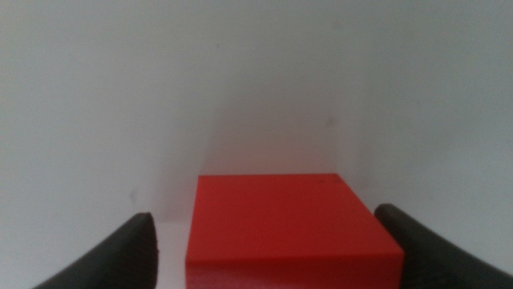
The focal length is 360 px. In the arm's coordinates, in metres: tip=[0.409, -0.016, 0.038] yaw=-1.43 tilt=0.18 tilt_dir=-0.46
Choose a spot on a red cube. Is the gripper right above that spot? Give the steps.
Red cube: at (290, 229)
Going straight down, the gripper lands at: (263, 207)
Offset right in the picture ≈ 0.003 m
Offset up in the picture ≈ 0.011 m (as if seen from straight overhead; perspective puts the point's pixel below the landing spot)
Picture right, in the arm's axes = (cos(yaw), sin(yaw)) = (cos(-1.43), sin(-1.43)) = (0.140, -0.990)
Picture up, in the arm's axes = (-sin(yaw), cos(yaw)) = (0.990, 0.140)
Move = offset right × picture right + offset up × picture up = 0.003 × (0.140, -0.990) + 0.011 × (0.990, 0.140) = (0.011, -0.001) m
Target = tip + move = (0.409, -0.016) + (0.011, -0.001) = (0.420, -0.017) m
Length of the move = √(0.011² + (-0.001)²) = 0.011 m
Lined up (within 0.02 m)? 0.011 < 0.02, so yes
